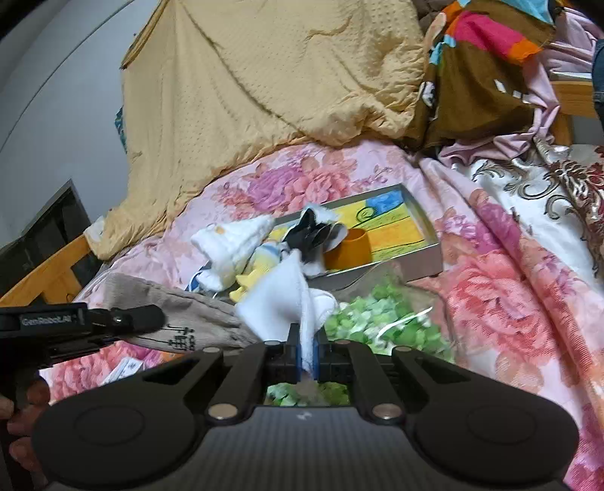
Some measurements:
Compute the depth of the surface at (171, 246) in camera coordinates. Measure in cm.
It's roughly 61.6 cm from the lens.

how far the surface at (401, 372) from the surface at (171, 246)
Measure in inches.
Close to 25.5 in.

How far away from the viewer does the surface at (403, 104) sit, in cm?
I'd estimate 55.1 cm.

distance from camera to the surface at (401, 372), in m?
Its depth is about 0.076 m.

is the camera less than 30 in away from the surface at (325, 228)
Yes.

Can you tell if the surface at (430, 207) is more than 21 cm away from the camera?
Yes.

